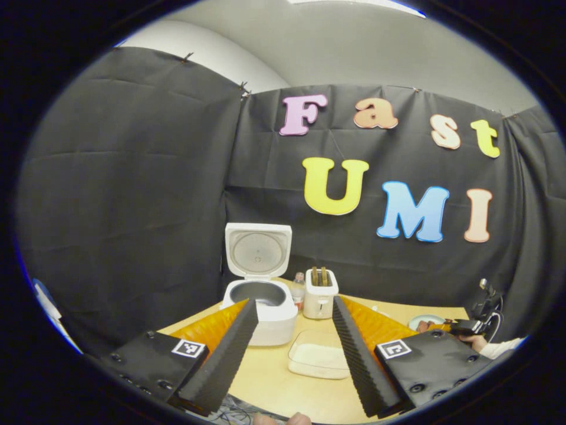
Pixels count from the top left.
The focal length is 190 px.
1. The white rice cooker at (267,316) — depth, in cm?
Approximately 49.9 centimetres
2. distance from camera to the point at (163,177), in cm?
Approximately 83.5 centimetres
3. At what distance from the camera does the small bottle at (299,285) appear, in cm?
Approximately 75.5 centimetres
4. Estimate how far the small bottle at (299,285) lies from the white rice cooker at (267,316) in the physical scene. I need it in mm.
Approximately 284 millimetres
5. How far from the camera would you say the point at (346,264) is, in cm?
Approximately 98.7 centimetres
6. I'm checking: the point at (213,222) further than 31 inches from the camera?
Yep
